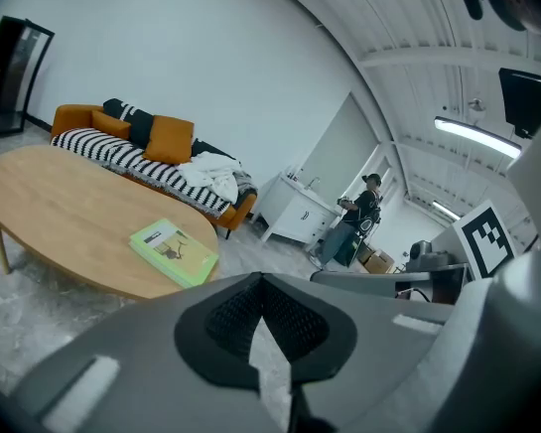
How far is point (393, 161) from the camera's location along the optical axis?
289.2 centimetres

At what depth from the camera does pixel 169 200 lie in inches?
23.76

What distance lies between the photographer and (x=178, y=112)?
1101 millimetres

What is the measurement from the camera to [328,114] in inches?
67.76

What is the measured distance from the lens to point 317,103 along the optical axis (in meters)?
1.58

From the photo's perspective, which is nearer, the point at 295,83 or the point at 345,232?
the point at 295,83

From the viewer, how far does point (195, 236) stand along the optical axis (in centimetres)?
53.5

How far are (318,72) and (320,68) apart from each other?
0.07 m

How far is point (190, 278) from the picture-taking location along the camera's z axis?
0.36 m

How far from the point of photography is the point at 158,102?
0.97 m

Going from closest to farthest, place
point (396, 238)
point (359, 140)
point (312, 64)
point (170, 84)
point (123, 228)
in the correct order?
point (123, 228) → point (170, 84) → point (312, 64) → point (359, 140) → point (396, 238)

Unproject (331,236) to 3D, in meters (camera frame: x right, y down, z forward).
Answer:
(0.840, 0.292, 2.036)

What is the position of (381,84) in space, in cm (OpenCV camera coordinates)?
(175.9, -194.6, 150.3)

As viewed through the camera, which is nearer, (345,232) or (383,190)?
(345,232)

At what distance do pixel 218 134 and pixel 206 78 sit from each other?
1.923 ft

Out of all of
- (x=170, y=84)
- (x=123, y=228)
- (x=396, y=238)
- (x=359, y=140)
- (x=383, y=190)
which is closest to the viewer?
(x=123, y=228)

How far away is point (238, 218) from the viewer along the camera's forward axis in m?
1.24

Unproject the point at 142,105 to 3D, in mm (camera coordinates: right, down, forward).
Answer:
(-1213, -1024, 910)

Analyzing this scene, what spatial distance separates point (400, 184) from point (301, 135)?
12.607 feet

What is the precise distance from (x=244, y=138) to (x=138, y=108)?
45.41 inches

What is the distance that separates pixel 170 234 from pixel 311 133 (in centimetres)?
198.6

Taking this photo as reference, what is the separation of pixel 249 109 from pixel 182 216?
139.8cm

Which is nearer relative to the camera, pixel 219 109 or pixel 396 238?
pixel 219 109
